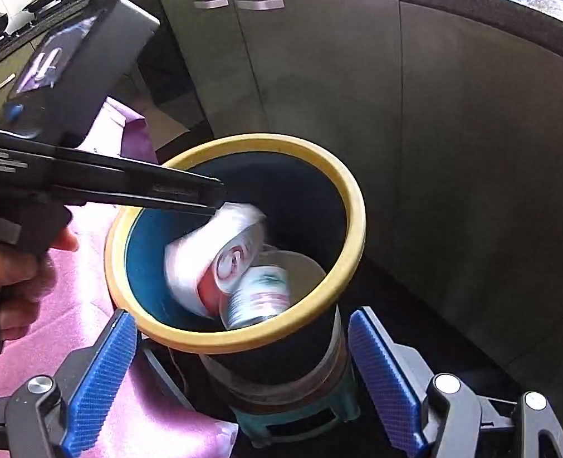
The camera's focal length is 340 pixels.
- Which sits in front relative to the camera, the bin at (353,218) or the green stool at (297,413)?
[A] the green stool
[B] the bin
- B
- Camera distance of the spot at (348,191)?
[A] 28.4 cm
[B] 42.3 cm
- A
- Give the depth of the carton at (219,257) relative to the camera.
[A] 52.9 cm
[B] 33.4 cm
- B
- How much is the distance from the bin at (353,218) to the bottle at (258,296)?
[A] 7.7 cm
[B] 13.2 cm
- B
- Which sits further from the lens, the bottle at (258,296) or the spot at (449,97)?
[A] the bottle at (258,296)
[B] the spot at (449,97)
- B
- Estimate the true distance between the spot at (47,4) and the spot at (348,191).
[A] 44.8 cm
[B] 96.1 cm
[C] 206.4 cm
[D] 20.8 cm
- C
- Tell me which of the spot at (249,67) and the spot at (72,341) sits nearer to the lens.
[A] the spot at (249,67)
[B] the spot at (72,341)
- B
